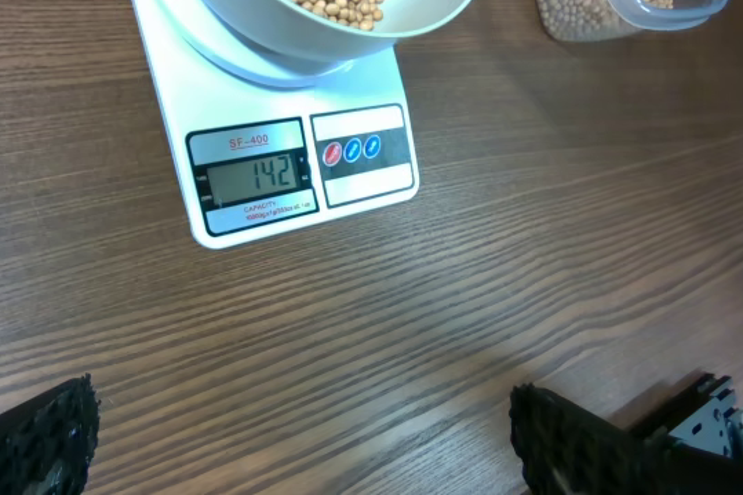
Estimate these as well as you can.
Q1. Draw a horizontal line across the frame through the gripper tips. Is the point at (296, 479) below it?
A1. Yes.

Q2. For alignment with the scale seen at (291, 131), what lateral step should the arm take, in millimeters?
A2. 14 millimeters left, roughly.

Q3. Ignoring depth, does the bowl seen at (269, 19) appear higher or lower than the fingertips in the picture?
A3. The bowl seen at (269, 19) is higher in the picture.

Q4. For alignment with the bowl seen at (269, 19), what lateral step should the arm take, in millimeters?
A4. 19 millimeters left, roughly.

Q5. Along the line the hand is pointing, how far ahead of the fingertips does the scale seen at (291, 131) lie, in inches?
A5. 7.3 inches more.

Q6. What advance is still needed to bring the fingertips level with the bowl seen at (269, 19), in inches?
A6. Around 5.4 inches forward.

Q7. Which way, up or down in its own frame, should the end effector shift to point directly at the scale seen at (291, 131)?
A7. You'd move up.

